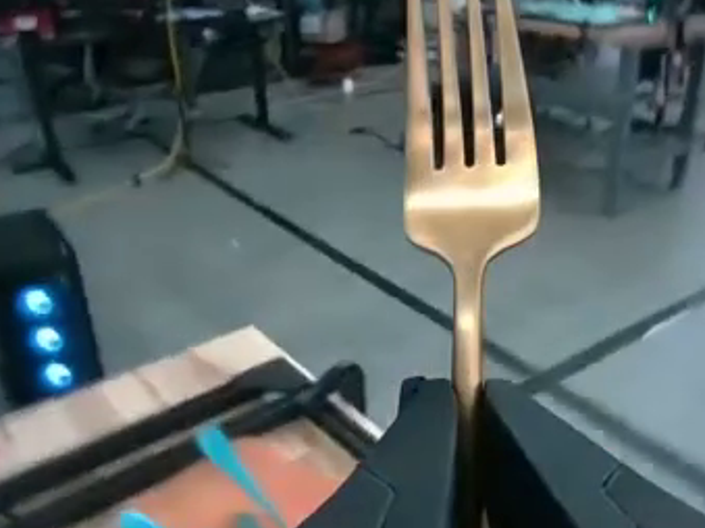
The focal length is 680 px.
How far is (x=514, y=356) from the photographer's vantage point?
7.330ft

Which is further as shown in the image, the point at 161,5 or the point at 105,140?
the point at 105,140

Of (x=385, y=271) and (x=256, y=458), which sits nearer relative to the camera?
(x=256, y=458)

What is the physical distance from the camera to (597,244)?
3.00 meters

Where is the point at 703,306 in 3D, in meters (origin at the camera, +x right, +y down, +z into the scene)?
(1.336, 0.160, 2.449)

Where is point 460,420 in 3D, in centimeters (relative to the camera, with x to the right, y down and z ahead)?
(1.5, 2.2, 9.2)

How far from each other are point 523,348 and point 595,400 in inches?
13.94

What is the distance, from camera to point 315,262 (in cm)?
293.2

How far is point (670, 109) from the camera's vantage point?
141.45 inches

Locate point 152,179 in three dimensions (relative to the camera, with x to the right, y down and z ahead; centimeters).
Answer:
(-112.9, -47.8, 403.5)

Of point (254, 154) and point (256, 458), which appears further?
point (254, 154)

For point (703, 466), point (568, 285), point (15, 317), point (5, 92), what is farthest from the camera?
point (5, 92)

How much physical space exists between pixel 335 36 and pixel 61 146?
7.118 feet

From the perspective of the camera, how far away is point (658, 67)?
342.3cm

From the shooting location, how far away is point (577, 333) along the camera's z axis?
92.15 inches

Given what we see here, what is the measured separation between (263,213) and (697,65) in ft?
7.57

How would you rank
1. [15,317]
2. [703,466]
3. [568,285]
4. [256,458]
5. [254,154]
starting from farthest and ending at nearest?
[254,154] > [568,285] > [15,317] > [703,466] > [256,458]

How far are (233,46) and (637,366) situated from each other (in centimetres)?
338.2

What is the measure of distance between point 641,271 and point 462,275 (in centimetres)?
287.7

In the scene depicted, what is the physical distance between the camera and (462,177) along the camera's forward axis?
4.50 inches

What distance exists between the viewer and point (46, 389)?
78.18 inches

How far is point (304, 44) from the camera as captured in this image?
528.2 cm

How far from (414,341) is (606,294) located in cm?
83.5
